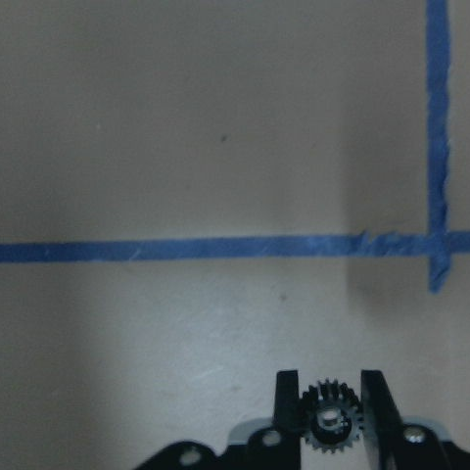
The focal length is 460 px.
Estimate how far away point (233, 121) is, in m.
0.205
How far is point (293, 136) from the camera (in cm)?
20.2
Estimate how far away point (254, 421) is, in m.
0.215
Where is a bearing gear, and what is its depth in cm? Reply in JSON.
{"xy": [331, 406], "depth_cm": 15.4}
